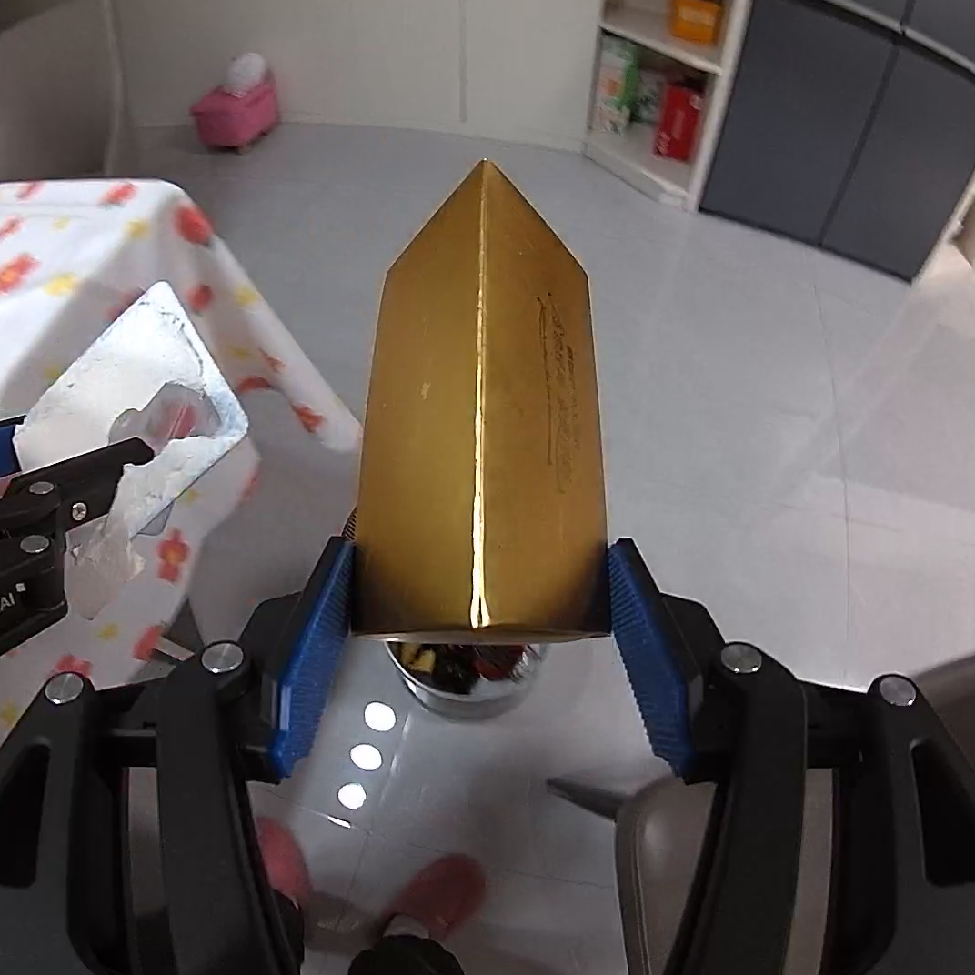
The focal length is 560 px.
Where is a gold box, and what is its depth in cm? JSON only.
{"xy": [483, 509], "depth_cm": 8.9}
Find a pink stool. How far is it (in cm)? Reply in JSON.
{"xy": [226, 119], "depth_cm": 167.9}
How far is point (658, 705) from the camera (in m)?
0.078
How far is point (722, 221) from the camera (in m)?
1.573
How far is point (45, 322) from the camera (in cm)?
28.5
